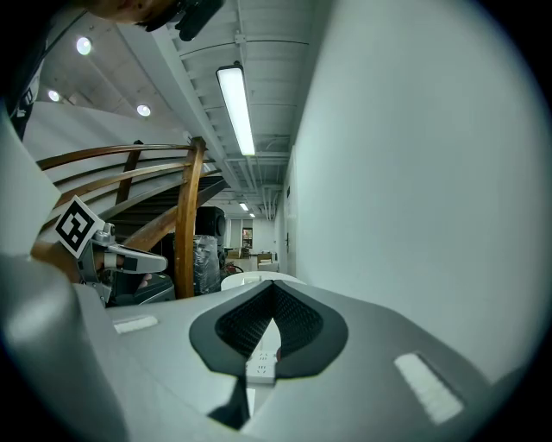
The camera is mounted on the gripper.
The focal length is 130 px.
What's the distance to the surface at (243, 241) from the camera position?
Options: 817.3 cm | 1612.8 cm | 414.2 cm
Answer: 414.2 cm
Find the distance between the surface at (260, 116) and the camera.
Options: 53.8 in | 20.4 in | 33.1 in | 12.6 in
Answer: 53.8 in
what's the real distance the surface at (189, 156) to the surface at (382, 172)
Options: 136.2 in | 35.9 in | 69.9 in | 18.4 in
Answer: 69.9 in
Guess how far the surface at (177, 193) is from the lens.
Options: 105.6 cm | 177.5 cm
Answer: 177.5 cm
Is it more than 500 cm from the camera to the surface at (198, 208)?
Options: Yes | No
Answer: No
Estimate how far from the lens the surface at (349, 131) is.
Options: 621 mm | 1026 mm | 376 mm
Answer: 376 mm
